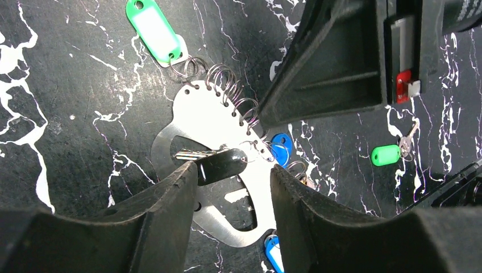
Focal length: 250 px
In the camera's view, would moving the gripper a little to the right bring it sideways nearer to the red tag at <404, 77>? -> yes
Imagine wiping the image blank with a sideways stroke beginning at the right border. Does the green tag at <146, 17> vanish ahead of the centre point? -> no
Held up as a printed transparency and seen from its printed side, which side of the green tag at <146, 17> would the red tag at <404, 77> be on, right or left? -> right
